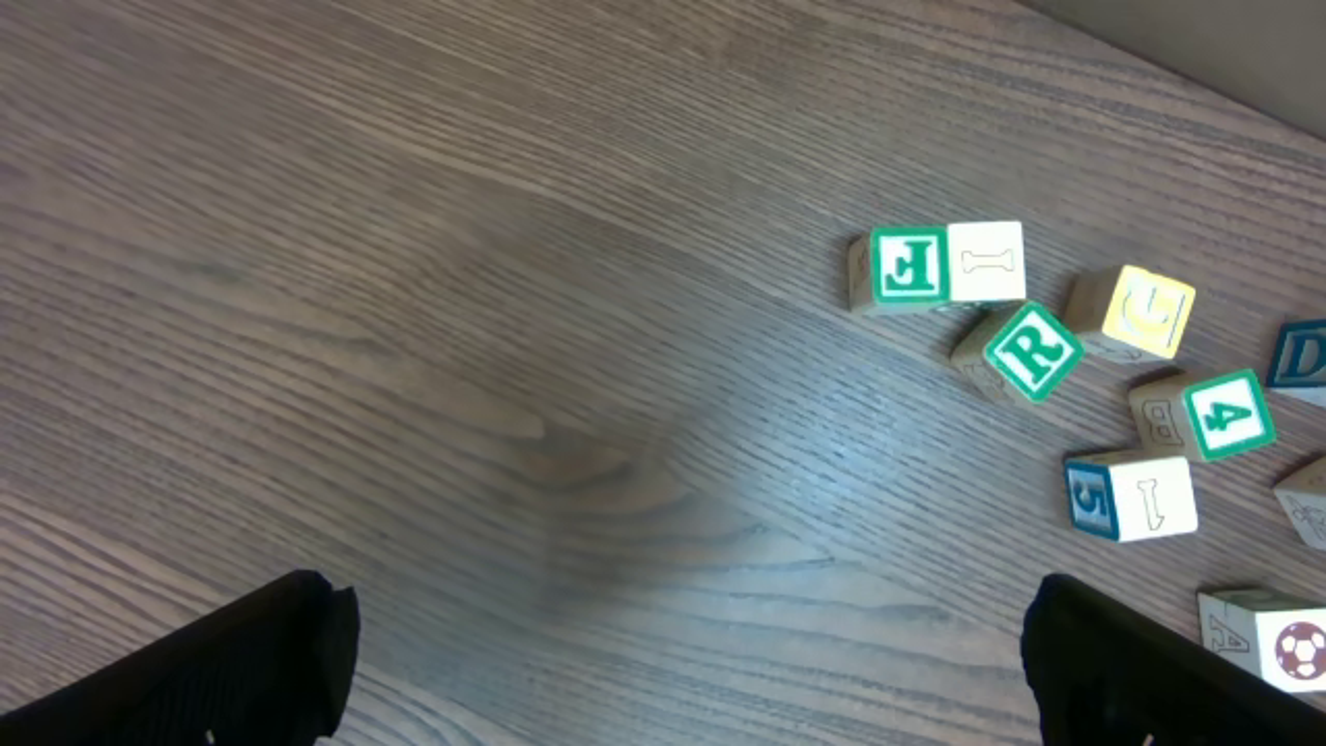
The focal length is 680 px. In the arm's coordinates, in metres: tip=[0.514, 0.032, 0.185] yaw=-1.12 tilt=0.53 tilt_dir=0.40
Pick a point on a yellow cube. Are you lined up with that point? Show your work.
Yellow cube: pixel (1146, 311)
Going straight down, the gripper lands at: (647, 487)
Offset right in the picture ≈ 0.191 m
Offset up in the picture ≈ 0.072 m
Picture right, in the arm's axes = (cos(yaw), sin(yaw)) = (cos(-1.12), sin(-1.12)) = (0.436, -0.900)
Picture up, in the arm's axes = (-sin(yaw), cos(yaw)) = (0.900, 0.436)
Move = offset right × picture right + offset up × picture up = 0.191 × (0.436, -0.900) + 0.072 × (0.900, 0.436) = (0.148, -0.141) m
Target = tip + move = (0.514, 0.032) + (0.148, -0.141) = (0.662, -0.109) m
Distance to move = √(0.148² + (-0.141)²) = 0.204 m
Lined up (within 0.02 m)? 0.204 ≥ 0.02, so no
